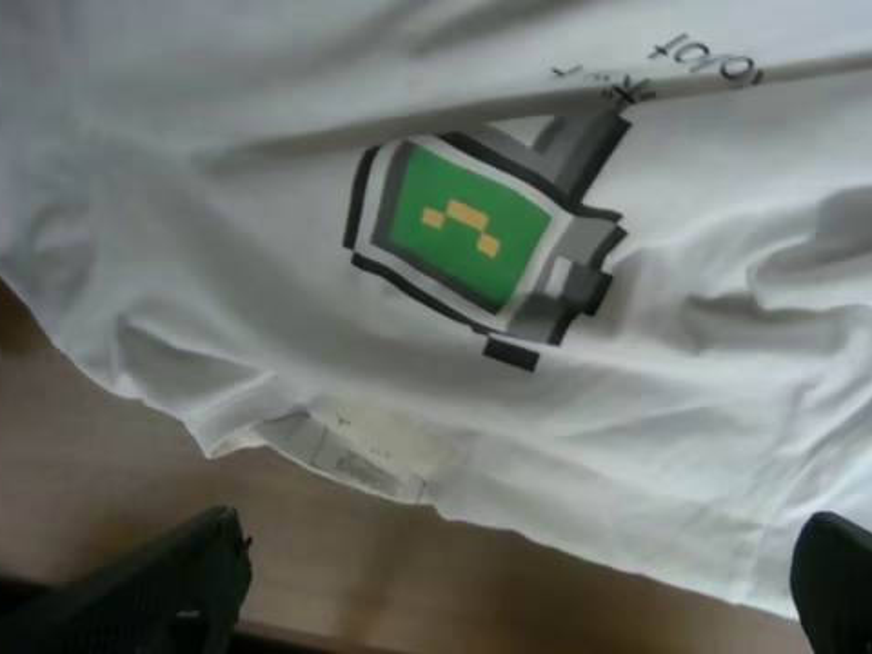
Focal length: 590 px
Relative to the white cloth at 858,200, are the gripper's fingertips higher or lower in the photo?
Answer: lower
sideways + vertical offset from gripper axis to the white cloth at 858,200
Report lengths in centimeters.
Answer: right 12.4 cm, up 2.3 cm
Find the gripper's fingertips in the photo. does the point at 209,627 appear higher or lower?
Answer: lower
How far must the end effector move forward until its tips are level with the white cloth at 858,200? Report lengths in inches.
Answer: approx. 5.7 in
